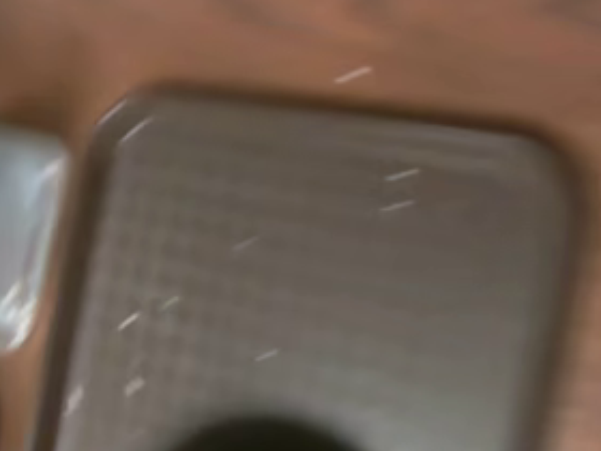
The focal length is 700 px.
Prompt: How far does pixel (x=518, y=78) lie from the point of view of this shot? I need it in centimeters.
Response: About 34.7 centimeters.

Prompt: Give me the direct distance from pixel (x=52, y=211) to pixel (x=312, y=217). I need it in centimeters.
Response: 18.9 centimeters or so.

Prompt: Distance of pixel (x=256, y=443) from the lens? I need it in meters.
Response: About 0.385 meters.

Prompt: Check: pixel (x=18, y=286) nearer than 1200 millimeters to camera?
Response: yes

